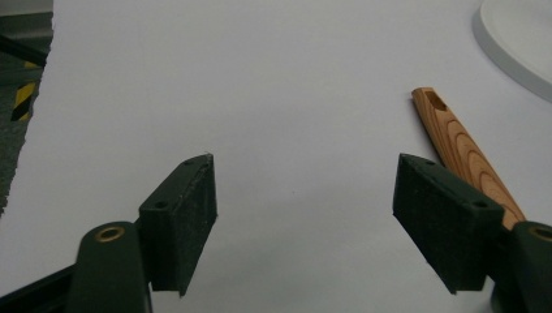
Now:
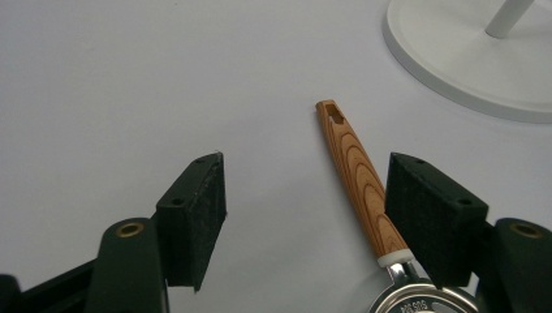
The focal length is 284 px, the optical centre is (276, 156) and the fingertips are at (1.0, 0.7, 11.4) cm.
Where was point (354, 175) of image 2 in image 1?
[466, 162]
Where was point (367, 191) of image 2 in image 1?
[484, 179]
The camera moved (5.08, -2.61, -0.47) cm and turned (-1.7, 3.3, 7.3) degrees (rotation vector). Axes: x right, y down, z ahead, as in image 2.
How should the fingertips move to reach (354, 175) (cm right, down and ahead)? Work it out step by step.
Same point in image 1: (466, 162)
Lens distortion: small
Without the rotation = (466, 162) rotated by (1.7, -3.3, -7.3) degrees = (442, 131)
Parallax in x = 442 − 354 = 88 px
Pixels from centre = 442 − 276 = 166 px
Depth = (focal length × move right − pixels from centre × move ahead) / parallax = (284 × 5.08 − 166 × (-0.47)) / 88 = (1442.72 − (-78.02)) / 88 = 1520.74 / 88 = 17.3 cm
Right of the camera = (x − centre x) × depth / focal length = (354 − 276) × 17.3 / 284 = 4.8 cm
Down from the camera = (y − centre y) × depth / focal length = (175 − 156) × 17.3 / 284 = 1.2 cm
Offset = (right, down, depth) − fingertips = (4.8, 1.2, 17.3) − (1.0, 0.7, 11.4) = (3.8, 0.5, 5.9) cm
Is that point where the fingertips would close? no
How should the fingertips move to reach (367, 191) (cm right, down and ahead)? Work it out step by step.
Same point in image 1: (484, 179)
Lens distortion: small
Without the rotation = (484, 179) rotated by (1.7, -3.3, -7.3) degrees = (460, 145)
Parallax in x = 460 − 367 = 93 px
Pixels from centre = 460 − 276 = 184 px
Depth = (focal length × move right − pixels from centre × move ahead) / parallax = (284 × 5.08 − 184 × (-0.47)) / 93 = (1442.72 − (-86.48)) / 93 = 1529.2 / 93 = 16.4 cm
Right of the camera = (x − centre x) × depth / focal length = (367 − 276) × 16.4 / 284 = 5.3 cm
Down from the camera = (y − centre y) × depth / focal length = (191 − 156) × 16.4 / 284 = 2.0 cm
Offset = (right, down, depth) − fingertips = (5.3, 2.0, 16.4) − (1.0, 0.7, 11.4) = (4.3, 1.3, 5.0) cm
Is that point where the fingertips would close? no
